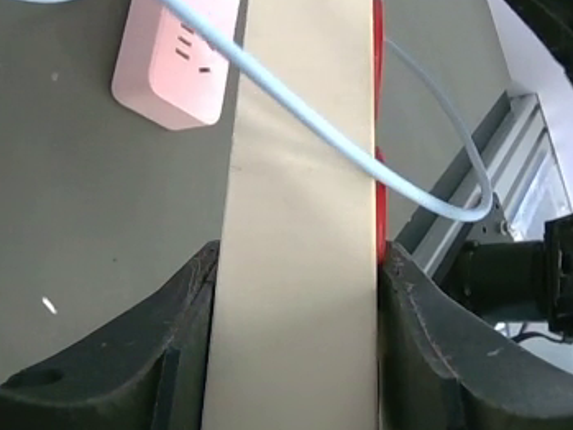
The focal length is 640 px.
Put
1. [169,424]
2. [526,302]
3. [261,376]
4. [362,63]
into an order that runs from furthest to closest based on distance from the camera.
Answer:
[526,302], [362,63], [261,376], [169,424]

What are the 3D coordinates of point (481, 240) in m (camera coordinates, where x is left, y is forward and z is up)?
(-0.166, 0.546, -0.021)

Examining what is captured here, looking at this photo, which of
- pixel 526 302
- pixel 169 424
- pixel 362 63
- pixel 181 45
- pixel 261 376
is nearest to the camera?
pixel 169 424

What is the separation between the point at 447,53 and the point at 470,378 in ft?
1.71

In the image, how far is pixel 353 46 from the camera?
5.24 inches

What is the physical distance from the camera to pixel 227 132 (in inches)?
12.98

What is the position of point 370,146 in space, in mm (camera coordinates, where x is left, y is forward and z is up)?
(-16, 123, 13)

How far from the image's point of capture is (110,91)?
27.5 centimetres

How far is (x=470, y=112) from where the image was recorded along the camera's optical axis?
583mm

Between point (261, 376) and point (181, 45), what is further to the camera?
point (181, 45)

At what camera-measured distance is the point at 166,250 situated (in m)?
0.29

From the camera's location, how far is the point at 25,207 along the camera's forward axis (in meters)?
0.24

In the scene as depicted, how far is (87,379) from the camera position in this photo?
0.07 meters

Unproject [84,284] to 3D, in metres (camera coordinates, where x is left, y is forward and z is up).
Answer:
(0.081, 0.260, -0.028)

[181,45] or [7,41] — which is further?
[181,45]

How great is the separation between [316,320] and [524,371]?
0.04 metres

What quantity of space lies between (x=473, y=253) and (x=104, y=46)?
33.7 cm

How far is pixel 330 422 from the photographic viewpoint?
10.2 centimetres

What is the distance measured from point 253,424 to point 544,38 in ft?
0.51

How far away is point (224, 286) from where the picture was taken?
0.365ft

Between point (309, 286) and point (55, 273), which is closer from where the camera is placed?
point (309, 286)

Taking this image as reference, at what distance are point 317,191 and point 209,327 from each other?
3.1 cm

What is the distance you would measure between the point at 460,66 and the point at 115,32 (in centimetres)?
38.2
